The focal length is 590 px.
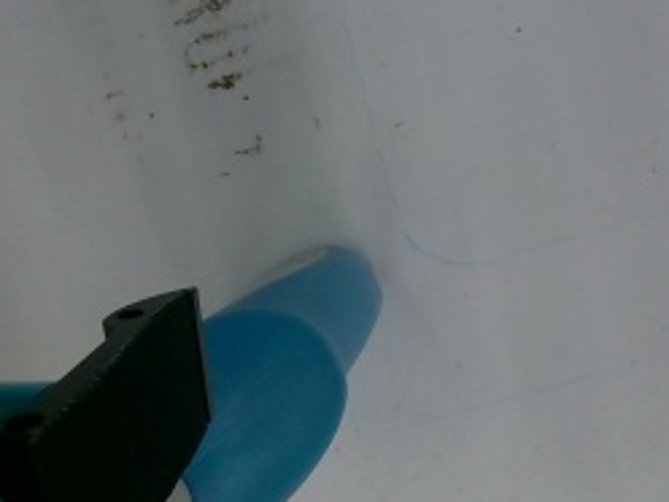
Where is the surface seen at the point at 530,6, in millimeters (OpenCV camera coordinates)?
(91, -113, 266)

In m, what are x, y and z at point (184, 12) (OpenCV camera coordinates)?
(-0.069, -0.111, 0.289)

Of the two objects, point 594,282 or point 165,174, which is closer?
point 594,282

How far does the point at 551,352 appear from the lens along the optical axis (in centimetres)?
28.2

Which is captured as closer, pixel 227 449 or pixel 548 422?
pixel 227 449

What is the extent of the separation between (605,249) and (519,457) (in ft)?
0.38

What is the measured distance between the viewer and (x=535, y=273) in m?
0.28

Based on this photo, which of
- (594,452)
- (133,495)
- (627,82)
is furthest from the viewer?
(594,452)

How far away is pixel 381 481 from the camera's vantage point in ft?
0.99

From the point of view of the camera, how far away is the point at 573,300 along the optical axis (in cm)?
27.7

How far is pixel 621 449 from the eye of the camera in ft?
0.93

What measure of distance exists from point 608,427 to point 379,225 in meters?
0.16

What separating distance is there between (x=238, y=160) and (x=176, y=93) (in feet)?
0.14

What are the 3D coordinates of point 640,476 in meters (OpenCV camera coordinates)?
(0.160, 0.118, 0.283)

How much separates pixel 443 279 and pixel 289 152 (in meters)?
0.10

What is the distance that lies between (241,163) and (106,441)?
0.752 ft

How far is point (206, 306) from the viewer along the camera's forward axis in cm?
30.4

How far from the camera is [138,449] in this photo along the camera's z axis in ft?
0.27

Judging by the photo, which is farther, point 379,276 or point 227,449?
point 379,276

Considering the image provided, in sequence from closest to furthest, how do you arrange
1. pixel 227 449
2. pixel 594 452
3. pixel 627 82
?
pixel 227 449, pixel 627 82, pixel 594 452

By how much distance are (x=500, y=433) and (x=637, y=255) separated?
0.373 ft

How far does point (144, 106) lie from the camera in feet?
0.97

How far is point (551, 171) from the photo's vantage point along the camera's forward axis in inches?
10.69
